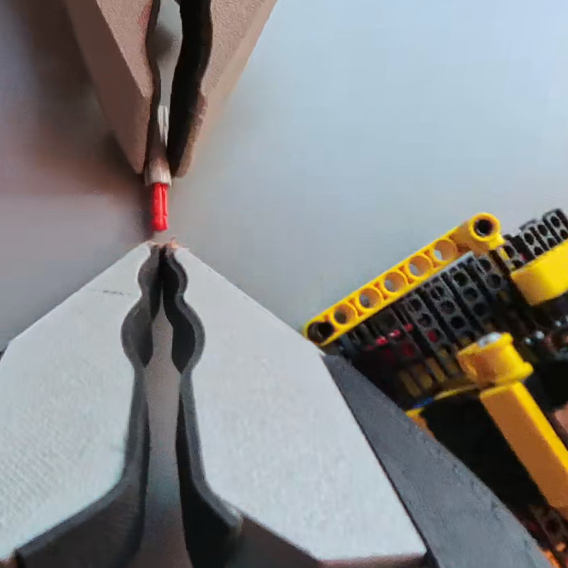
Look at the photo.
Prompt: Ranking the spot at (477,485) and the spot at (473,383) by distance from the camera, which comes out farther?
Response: The spot at (473,383)

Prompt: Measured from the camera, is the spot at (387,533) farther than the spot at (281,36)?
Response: Nope

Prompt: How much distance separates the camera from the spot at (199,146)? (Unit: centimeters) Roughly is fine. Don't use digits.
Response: Sixteen centimetres

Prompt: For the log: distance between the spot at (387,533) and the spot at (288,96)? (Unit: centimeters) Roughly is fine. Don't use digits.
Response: Fourteen centimetres

